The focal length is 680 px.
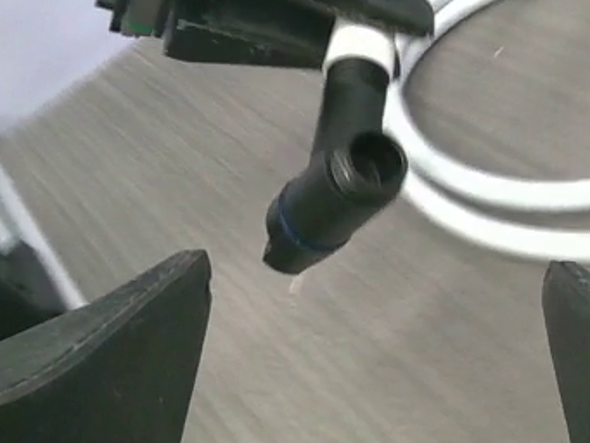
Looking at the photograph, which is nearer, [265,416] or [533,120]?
[265,416]

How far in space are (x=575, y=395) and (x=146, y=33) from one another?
16.9 centimetres

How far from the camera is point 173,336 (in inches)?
5.34

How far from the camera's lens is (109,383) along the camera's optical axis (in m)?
0.107

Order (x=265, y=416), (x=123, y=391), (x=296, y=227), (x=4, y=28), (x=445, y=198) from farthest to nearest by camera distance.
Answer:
(x=4, y=28) > (x=445, y=198) > (x=265, y=416) > (x=296, y=227) > (x=123, y=391)

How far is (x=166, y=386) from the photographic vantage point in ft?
0.431

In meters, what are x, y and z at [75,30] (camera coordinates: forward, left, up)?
(0.639, 0.197, 0.174)

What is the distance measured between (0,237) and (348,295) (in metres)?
0.274

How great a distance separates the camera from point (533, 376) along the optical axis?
28.4 centimetres

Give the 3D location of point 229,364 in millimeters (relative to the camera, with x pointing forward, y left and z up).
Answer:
(355, 32, -72)

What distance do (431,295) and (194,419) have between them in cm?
13.1

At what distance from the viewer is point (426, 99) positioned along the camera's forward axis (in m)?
0.411

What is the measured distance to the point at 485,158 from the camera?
364mm

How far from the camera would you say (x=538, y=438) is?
0.878ft

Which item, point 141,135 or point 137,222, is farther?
point 141,135

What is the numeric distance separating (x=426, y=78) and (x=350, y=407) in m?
0.215

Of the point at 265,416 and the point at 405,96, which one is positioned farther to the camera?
the point at 405,96

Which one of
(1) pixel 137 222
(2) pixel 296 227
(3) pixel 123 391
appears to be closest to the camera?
(3) pixel 123 391

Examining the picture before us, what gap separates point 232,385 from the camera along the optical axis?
0.346 m

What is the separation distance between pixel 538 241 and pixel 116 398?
0.241 metres

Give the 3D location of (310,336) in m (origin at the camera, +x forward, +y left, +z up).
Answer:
(0.344, -0.009, -0.057)

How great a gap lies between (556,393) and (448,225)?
9.7 centimetres

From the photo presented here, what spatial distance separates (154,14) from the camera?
0.215 metres
